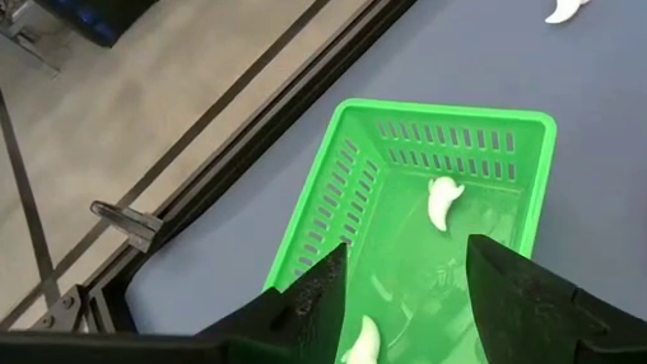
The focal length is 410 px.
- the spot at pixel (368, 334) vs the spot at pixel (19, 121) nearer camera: The spot at pixel (368, 334).
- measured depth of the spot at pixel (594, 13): 0.245 metres.
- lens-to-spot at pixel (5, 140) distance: 2.411 metres.
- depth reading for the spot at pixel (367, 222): 0.253 metres.
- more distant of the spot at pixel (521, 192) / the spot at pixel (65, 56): The spot at pixel (65, 56).
